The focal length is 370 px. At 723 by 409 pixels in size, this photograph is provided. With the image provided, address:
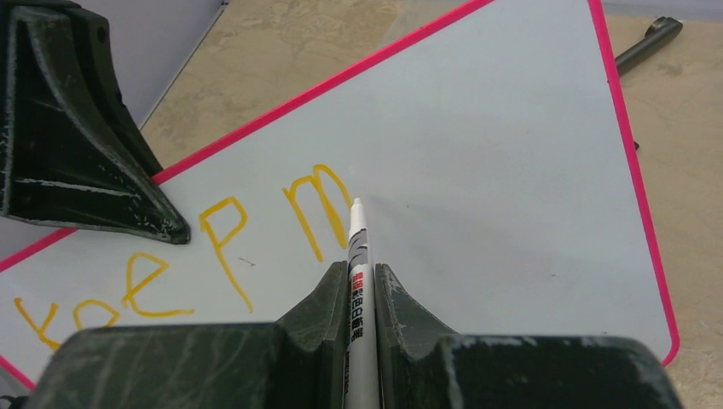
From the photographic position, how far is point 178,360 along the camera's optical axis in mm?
32

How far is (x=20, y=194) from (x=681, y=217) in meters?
0.481

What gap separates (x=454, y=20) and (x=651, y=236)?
0.174 meters

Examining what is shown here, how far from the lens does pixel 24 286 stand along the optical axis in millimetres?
223

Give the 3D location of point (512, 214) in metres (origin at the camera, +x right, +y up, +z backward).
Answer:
(0.084, -0.003, -0.215)

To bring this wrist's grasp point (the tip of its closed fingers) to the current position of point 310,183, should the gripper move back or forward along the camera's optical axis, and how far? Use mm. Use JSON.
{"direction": "forward", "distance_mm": 58}

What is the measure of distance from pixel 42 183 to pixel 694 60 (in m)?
0.565

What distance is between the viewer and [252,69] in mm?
596

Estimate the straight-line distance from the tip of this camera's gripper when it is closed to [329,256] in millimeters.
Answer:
76

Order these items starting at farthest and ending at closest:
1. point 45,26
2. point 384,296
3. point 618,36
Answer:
point 618,36
point 45,26
point 384,296

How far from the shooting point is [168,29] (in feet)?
2.214

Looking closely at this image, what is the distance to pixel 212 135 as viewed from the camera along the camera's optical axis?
56.4cm

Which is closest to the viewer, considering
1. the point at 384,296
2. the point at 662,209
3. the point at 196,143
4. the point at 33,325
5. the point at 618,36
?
the point at 384,296

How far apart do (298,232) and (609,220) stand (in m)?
0.183

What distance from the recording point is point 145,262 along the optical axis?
21.9 centimetres

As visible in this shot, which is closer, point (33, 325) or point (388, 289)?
point (388, 289)

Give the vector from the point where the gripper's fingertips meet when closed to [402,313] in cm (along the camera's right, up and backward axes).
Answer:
(1.0, 0.1, 5.9)

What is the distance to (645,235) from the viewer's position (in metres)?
0.221

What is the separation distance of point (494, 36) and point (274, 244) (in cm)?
16.3

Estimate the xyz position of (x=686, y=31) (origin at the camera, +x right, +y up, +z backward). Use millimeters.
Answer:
(349, 195, -402)

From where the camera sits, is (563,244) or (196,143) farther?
(196,143)

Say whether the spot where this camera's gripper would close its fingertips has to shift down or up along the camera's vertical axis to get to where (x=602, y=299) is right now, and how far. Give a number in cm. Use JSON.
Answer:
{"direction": "down", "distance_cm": 3.1}

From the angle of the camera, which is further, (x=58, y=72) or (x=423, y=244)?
(x=423, y=244)

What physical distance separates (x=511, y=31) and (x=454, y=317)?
16.7cm

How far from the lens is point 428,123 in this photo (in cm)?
19.7

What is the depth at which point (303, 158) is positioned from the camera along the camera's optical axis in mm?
201

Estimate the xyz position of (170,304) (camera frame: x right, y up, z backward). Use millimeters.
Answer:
(-123, -59, -229)
